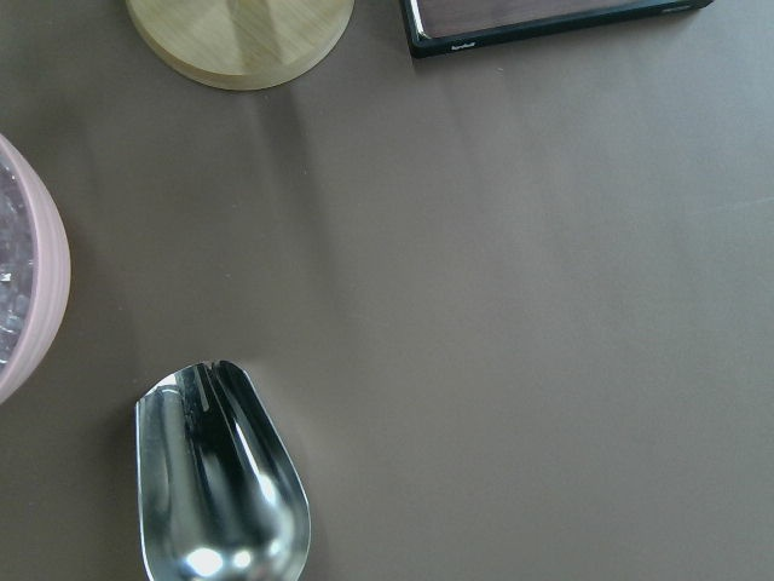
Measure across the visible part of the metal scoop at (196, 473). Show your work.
Actual span ~ 9.2 cm
Edges: (138, 475), (294, 470)
Span in pixels = sqrt((294 - 138)**2 + (475 - 470)**2) = 156 px
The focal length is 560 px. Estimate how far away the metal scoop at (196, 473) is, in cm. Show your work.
Depth = focal length * actual span / span in pixels = 560 * 9.2 / 156 = 33.0 cm
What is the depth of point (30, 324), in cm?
26.9
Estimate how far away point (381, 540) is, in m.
0.359
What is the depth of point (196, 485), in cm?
33.1
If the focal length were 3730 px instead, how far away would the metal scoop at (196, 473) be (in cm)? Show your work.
Depth = focal length * actual span / span in pixels = 3730 * 9.2 / 156 = 220.0 cm
